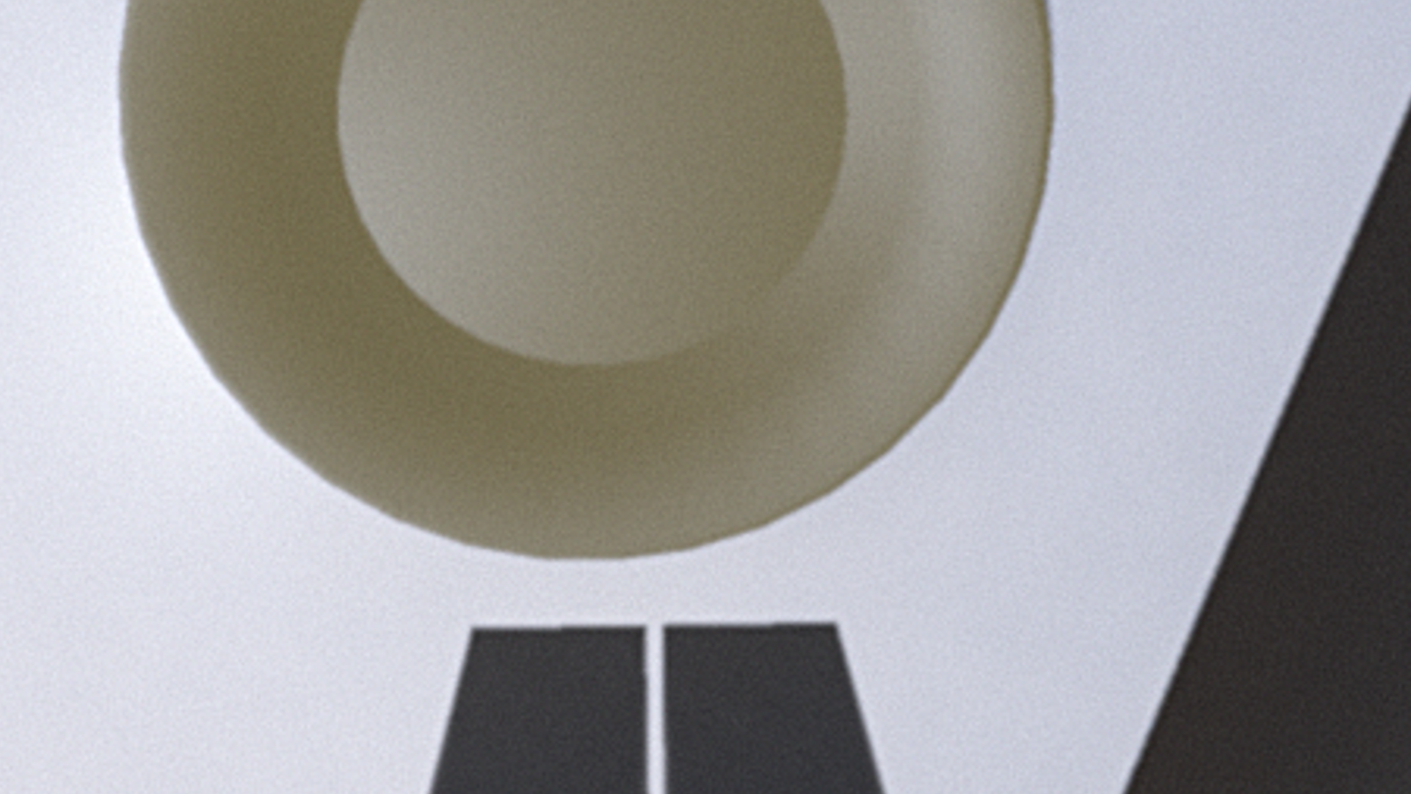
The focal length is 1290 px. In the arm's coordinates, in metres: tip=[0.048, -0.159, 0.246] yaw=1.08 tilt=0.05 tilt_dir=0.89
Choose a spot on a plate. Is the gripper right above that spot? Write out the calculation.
Plate: at (584, 95)
Spot straight below the gripper: (600, 152)
Offset right in the picture: about -0.004 m
Offset up in the picture: about 0.016 m
Picture right, in the arm's axes = (cos(yaw), sin(yaw)) = (cos(1.08), sin(1.08)) = (0.471, 0.882)
Picture up, in the arm's axes = (-sin(yaw), cos(yaw)) = (-0.882, 0.471)
Move = offset right * picture right + offset up * picture up = -0.004 * (0.471, 0.882) + 0.016 * (-0.882, 0.471) = (-0.016, 0.004) m
Goal = tip + move = (0.048, -0.159) + (-0.016, 0.004) = (0.032, -0.155) m
Length of the move = sqrt((-0.016)^2 + 0.004^2) = 0.016 m
Lined up (within 0.02 m)? 0.016 < 0.02, so yes
